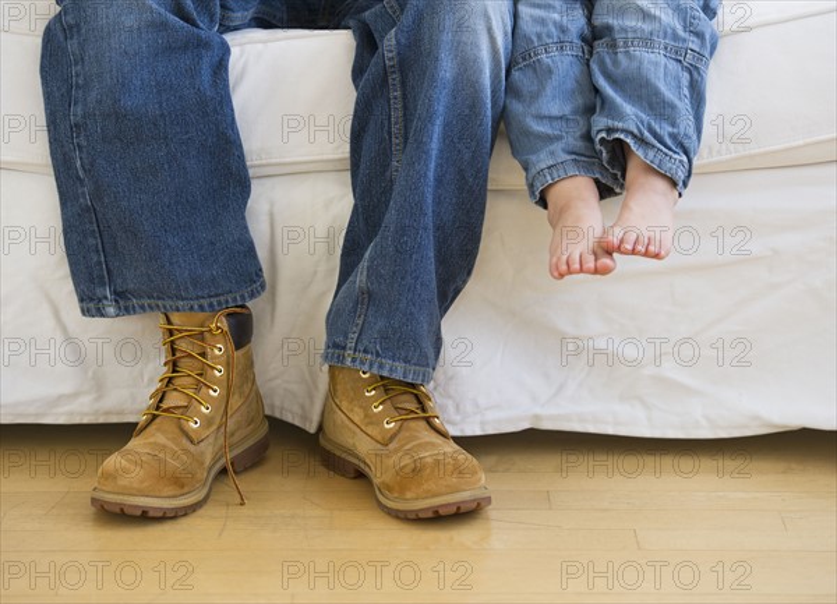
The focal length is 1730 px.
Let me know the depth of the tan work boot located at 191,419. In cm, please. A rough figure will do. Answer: ~171 centimeters.
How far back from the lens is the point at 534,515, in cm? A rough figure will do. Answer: ~169 centimeters.
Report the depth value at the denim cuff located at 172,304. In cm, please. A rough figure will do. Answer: ~172 centimeters.
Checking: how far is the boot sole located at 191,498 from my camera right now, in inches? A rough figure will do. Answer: ~66 inches.
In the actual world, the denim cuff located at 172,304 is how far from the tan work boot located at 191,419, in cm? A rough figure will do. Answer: ~12 centimeters.
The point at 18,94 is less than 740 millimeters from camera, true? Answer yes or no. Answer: No.
